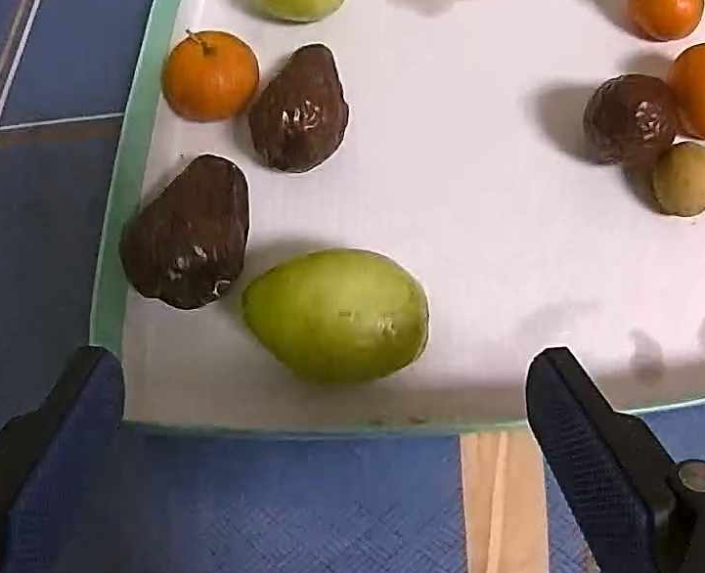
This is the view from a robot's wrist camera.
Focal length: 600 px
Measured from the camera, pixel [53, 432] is 8.2 cm away.
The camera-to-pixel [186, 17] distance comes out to 23.4 cm.
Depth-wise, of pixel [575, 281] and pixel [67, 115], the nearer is pixel [575, 281].
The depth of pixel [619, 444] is 8.3 cm.
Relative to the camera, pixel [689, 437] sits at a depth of 17.2 cm.
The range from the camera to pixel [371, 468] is 17.8 cm.
